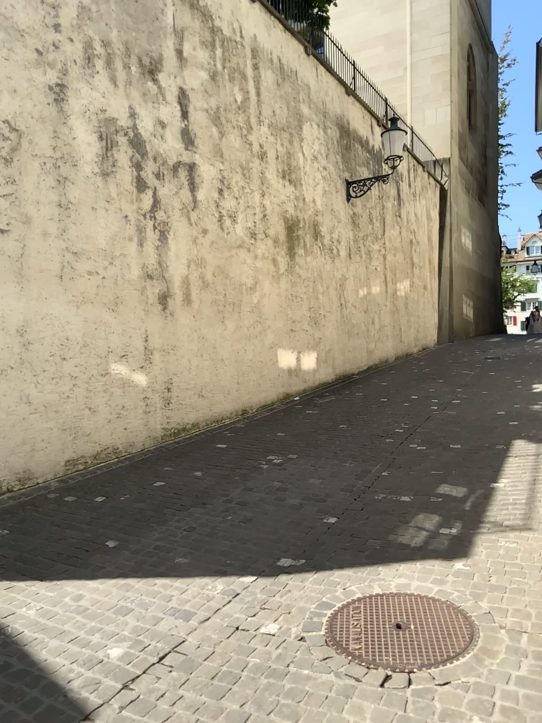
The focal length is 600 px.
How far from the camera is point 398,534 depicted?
4105 mm

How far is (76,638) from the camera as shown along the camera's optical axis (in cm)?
291

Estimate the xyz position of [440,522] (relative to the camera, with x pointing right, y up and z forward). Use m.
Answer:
(1.18, -1.14, 4.22)

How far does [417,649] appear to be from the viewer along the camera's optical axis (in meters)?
2.74

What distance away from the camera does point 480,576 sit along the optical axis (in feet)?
11.4

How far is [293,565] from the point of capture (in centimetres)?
377

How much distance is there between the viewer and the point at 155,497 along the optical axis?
16.1ft

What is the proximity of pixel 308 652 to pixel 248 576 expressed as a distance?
0.94m

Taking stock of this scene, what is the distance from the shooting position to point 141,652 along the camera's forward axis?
281cm

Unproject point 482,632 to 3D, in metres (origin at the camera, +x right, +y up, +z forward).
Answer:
(1.00, -1.30, 2.85)

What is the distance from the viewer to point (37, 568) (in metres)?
3.67

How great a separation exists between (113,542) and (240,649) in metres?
1.59

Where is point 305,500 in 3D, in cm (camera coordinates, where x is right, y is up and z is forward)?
(26, -113, 483)

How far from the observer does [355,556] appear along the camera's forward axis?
3.84 m
